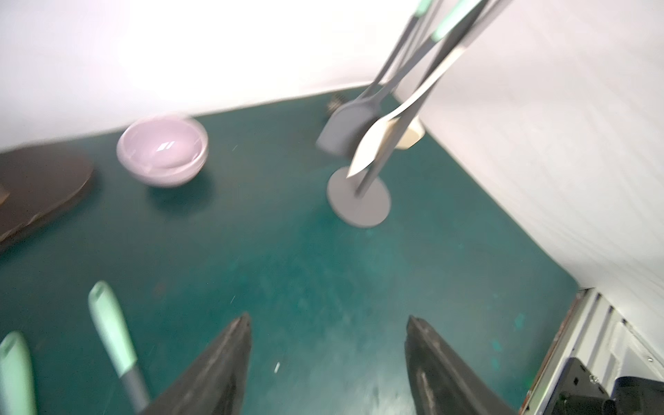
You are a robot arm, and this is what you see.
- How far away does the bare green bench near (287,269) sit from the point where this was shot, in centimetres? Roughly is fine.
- 37 cm
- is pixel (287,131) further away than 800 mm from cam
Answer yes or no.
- No
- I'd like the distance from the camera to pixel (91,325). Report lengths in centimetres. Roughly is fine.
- 27 cm
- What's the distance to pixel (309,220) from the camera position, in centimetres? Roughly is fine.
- 43 cm
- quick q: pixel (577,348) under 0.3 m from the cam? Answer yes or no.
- No
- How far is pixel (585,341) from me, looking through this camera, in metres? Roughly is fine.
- 0.45 m
